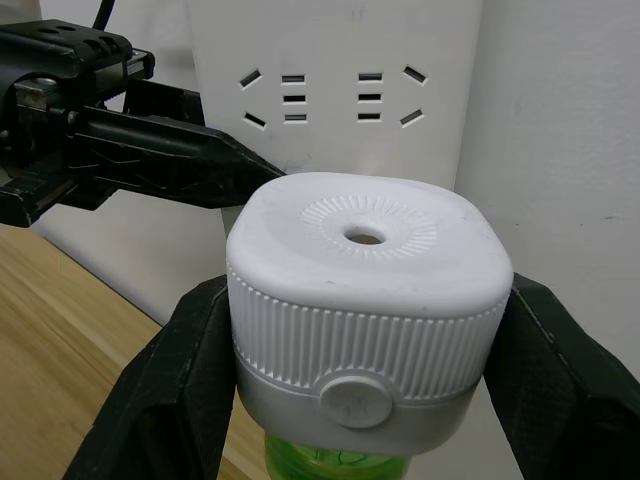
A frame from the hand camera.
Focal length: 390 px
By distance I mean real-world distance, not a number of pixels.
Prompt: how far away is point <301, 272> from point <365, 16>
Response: 8.2 centimeters

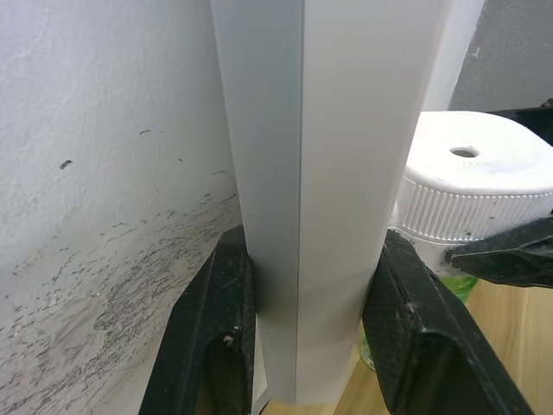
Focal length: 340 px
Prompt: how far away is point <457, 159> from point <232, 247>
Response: 7.7 centimeters

